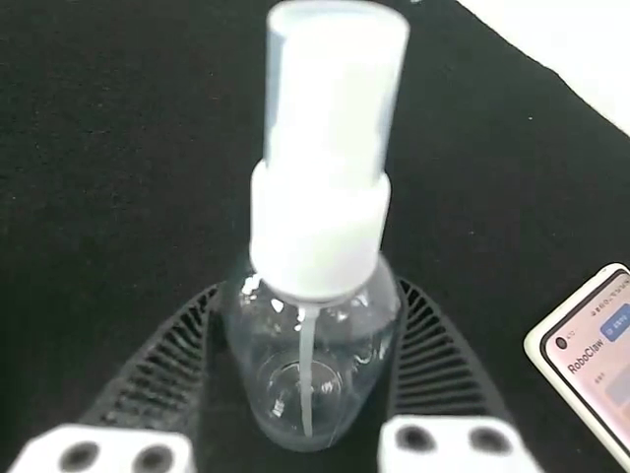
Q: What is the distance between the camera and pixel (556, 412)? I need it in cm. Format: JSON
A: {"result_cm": 18.5}
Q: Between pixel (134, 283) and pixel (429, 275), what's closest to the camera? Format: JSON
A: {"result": "pixel (134, 283)"}
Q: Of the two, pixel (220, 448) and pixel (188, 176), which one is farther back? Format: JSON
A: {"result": "pixel (188, 176)"}
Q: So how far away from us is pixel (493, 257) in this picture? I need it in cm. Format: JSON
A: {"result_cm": 22.3}
